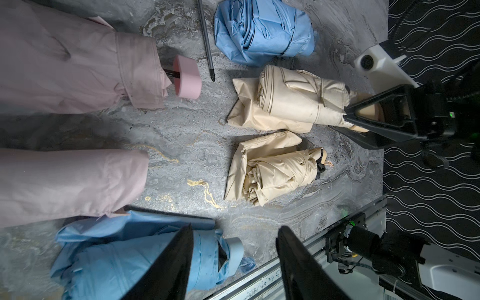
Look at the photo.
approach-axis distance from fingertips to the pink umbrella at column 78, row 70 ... 3 inches.
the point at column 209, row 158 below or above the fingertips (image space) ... Above.
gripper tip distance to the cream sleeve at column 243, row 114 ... 7 inches.
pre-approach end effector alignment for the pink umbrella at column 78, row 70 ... 5 inches left and 3 inches up.
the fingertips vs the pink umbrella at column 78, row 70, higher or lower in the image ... Lower.
